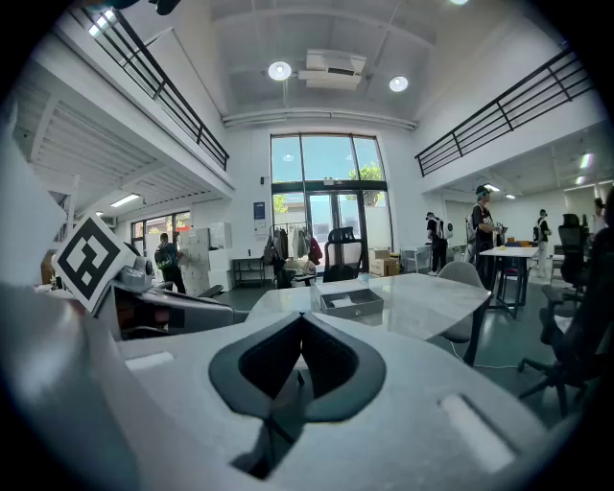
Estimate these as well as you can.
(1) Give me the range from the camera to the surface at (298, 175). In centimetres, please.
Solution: 383.5 cm.
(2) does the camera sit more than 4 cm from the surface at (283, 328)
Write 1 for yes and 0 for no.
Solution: 1
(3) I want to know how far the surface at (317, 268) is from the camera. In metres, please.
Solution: 3.811 m.
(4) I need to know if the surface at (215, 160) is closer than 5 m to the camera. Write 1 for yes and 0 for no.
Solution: 1
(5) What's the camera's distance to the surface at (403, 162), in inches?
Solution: 146.2 in.
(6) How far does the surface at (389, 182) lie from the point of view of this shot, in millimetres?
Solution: 3814 mm.
